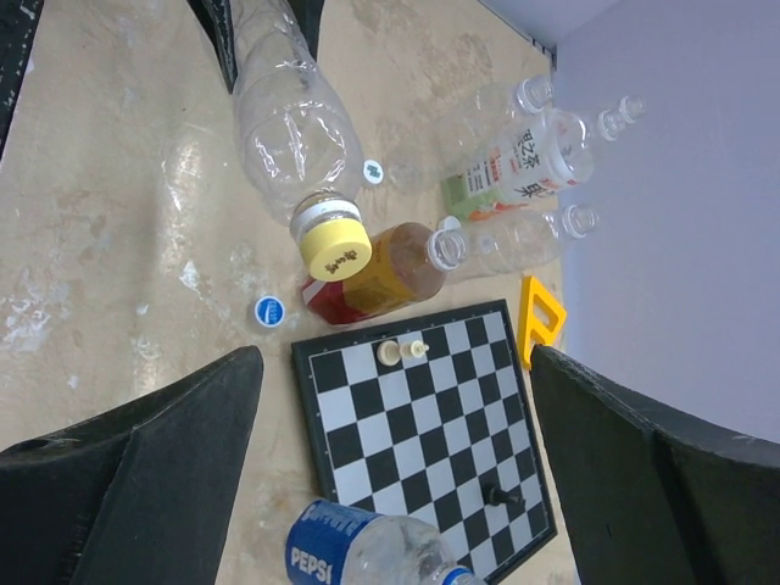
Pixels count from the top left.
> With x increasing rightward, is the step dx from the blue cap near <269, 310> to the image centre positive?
yes
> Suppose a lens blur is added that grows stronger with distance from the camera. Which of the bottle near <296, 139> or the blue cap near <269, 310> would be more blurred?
the blue cap
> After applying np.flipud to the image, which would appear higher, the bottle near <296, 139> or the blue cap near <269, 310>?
the blue cap
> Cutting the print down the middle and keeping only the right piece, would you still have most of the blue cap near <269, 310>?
no
